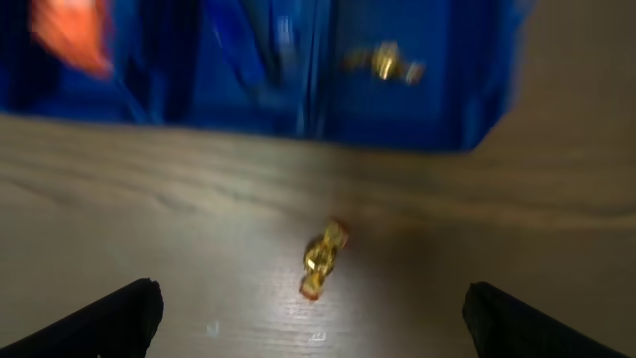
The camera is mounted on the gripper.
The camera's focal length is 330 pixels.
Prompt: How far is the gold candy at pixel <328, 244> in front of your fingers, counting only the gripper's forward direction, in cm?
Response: Approximately 11.2 cm

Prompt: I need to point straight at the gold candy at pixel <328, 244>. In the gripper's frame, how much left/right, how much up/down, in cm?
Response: Right 0.6 cm and down 7.6 cm

